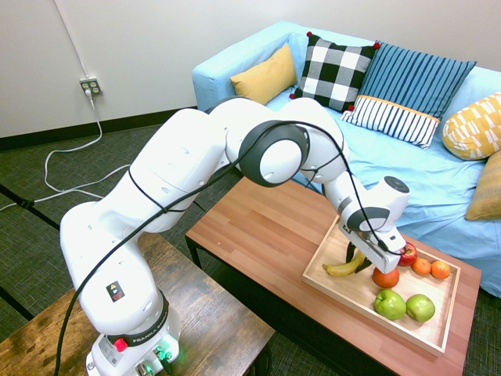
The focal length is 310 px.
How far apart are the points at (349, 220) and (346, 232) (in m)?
0.217
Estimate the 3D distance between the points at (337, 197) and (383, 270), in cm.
25.5
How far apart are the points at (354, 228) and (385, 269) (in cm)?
18.8
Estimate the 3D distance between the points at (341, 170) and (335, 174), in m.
0.014
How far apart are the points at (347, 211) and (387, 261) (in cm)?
20.4
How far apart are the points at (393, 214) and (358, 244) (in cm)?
17.9
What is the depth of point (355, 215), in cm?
74.1
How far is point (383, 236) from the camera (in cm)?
81.9
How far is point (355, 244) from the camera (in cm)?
93.3
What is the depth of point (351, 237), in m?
0.940
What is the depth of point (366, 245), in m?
0.892
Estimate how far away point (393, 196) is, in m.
0.748
